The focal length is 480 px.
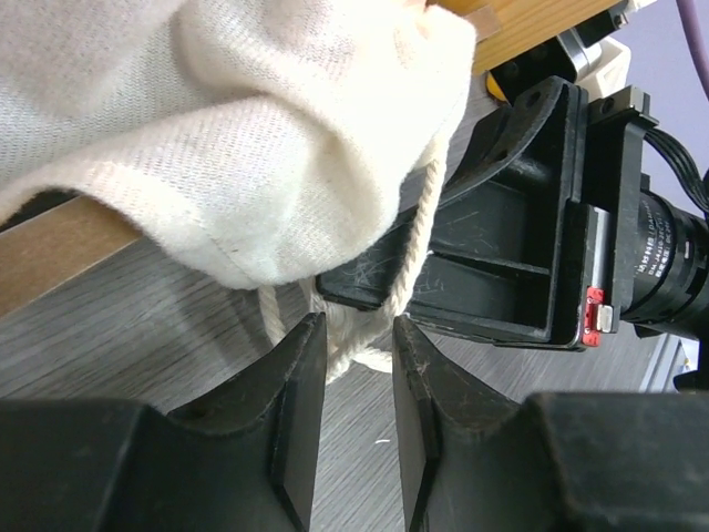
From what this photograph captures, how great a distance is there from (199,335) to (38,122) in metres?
0.107

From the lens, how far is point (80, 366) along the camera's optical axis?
0.493 ft

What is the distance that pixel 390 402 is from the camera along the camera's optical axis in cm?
24.0

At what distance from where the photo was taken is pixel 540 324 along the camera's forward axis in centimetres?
16.0

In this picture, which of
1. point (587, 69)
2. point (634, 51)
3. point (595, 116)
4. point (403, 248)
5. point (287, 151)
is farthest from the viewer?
point (634, 51)

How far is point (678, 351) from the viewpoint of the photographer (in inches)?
23.37

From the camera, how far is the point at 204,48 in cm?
8.3

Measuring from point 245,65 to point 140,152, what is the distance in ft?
0.091

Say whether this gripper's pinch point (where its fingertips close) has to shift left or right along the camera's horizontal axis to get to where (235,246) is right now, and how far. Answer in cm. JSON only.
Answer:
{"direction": "left", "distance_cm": 2.3}

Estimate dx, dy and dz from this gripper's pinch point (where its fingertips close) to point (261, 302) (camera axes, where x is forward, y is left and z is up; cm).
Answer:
(4.0, 3.7, 0.5)

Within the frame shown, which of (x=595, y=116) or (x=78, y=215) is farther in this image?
(x=595, y=116)

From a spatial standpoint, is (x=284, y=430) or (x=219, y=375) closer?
(x=284, y=430)

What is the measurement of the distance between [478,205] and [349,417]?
0.115 meters

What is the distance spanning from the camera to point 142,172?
6.5 centimetres

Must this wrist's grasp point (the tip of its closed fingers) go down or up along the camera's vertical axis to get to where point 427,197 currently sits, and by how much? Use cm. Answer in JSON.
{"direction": "up", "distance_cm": 4.0}

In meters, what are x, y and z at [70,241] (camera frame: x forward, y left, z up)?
(0.063, 0.037, 0.003)

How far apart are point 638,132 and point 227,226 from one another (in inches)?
6.21

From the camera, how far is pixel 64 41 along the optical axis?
74 millimetres

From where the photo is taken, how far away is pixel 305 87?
8.5cm

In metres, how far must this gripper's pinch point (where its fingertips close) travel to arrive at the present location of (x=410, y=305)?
0.018

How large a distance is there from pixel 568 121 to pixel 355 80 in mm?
113

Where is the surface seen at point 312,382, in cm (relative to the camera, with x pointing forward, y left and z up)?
(11.6, 1.0, -2.8)

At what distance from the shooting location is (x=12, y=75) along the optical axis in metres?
0.077

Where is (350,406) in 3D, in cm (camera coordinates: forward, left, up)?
(22.2, 0.2, -6.5)

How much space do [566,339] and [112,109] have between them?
141mm

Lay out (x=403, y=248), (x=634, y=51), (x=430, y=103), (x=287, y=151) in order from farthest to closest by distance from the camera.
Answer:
(x=634, y=51)
(x=403, y=248)
(x=430, y=103)
(x=287, y=151)

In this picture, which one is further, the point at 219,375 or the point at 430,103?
the point at 219,375
